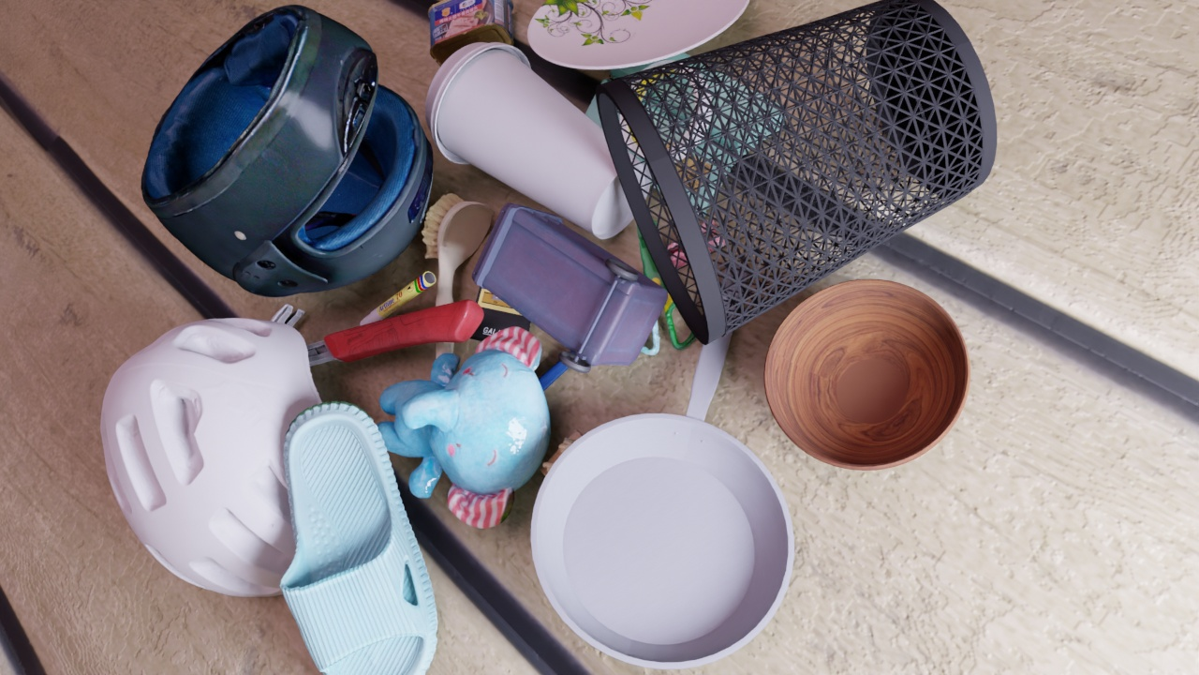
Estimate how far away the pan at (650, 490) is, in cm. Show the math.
Edge pixels: (619, 417), (706, 663)
Actual size parallel to the image plane ≈ 21.4 cm
Apparent size = √((706 − 619)² + (663 − 417)²) = 261 px
Focal length ≈ 860 px
Depth = focal length × actual size / apparent size = 860 × 21.4 / 261 = 70.5 cm
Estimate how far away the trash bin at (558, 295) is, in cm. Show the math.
Edge pixels: (488, 236), (645, 342)
Actual size parallel to the image plane ≈ 16.8 cm
Apparent size = √((645 − 488)² + (342 − 236)²) = 189 px
Depth = focal length × actual size / apparent size = 860 × 16.8 / 189 = 76.4 cm
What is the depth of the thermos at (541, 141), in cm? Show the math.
Edge pixels: (425, 100), (629, 208)
Actual size parallel to the image plane ≈ 22.9 cm
Apparent size = √((629 − 425)² + (208 − 100)²) = 231 px
Depth = focal length × actual size / apparent size = 860 × 22.9 / 231 = 85.3 cm
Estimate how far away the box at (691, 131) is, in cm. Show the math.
Edge pixels: (738, 79), (643, 192)
Actual size parallel to the image plane ≈ 14.4 cm
Apparent size = √((738 − 643)² + (192 − 79)²) = 148 px
Depth = focal length × actual size / apparent size = 860 × 14.4 / 148 = 83.7 cm
